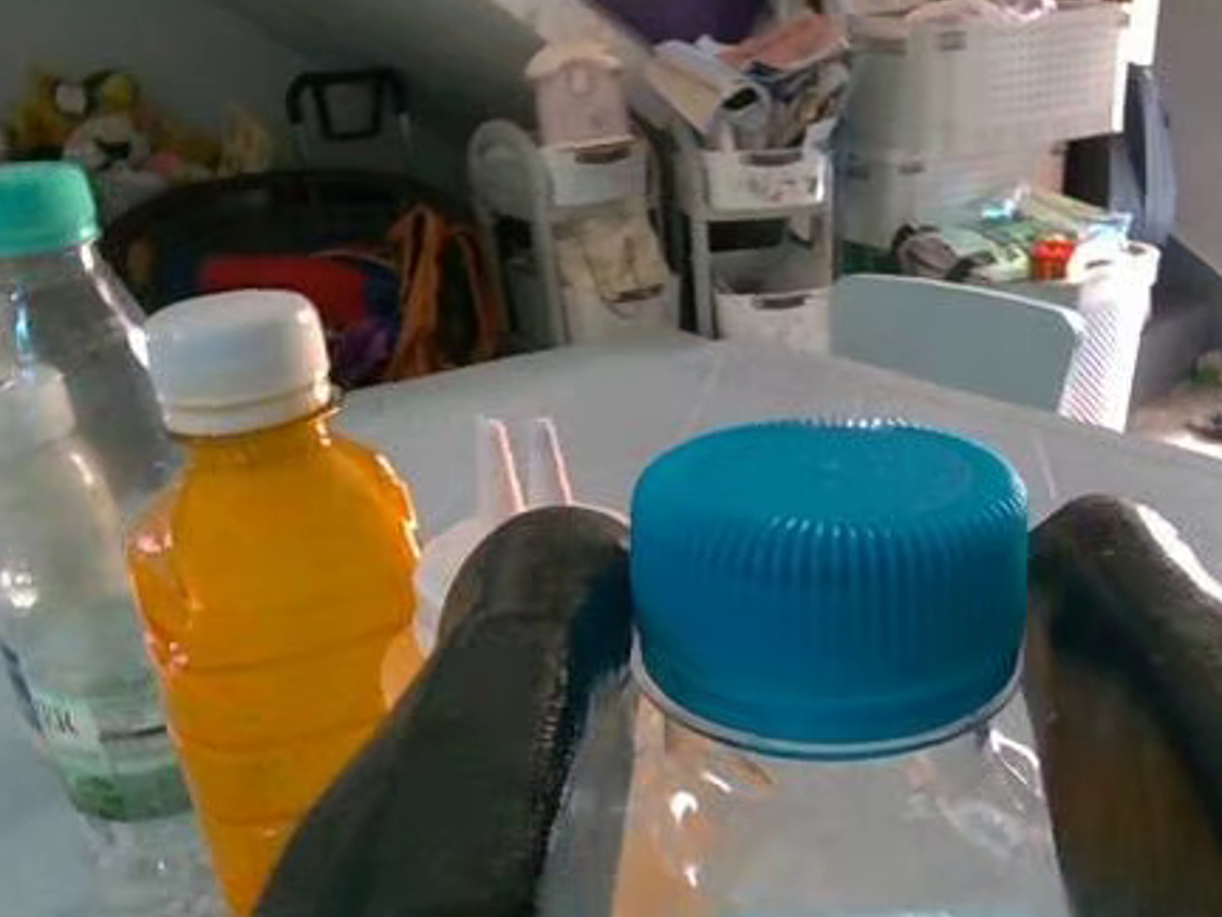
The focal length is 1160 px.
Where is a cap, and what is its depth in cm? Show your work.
Pixel: (827, 570)
Edge pixels: (632, 588), (1025, 588)
Span in pixels = 1025 - 632 = 393 px
True span: about 3.1 cm
Distance = focal length * true span / span in pixels = 1160 * 3.1 / 393 = 9.2 cm
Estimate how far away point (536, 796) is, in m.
0.065
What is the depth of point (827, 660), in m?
0.085
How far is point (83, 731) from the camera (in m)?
0.288
